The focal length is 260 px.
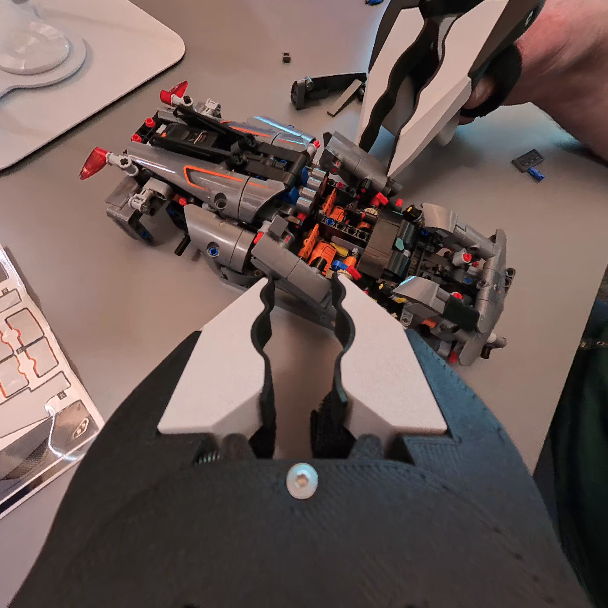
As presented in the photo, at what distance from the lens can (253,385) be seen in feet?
0.239

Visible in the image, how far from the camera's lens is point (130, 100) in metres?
0.232

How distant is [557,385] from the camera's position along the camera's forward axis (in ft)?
0.631

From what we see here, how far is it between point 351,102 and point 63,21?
28.8 centimetres

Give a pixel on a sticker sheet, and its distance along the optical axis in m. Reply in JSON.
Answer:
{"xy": [33, 362], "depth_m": 0.163}

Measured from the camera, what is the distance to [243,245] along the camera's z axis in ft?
0.488

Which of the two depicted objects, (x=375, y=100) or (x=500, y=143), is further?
(x=500, y=143)

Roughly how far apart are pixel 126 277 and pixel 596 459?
0.373m

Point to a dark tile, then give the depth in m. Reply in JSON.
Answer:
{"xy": [528, 160], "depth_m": 0.255}

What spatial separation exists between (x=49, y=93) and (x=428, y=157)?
34.4 cm

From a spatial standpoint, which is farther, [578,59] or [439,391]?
[578,59]

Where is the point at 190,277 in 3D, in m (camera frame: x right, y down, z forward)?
(-0.085, -0.020, 0.190)

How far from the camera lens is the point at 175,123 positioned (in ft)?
0.539

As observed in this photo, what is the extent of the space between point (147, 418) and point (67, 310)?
166 mm

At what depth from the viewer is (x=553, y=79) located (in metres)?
0.208

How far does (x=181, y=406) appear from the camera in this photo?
67 mm

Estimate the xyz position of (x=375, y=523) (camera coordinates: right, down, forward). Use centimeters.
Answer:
(1.2, 3.8, 4.4)

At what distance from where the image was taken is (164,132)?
0.161 meters

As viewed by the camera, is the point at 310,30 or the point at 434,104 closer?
the point at 434,104
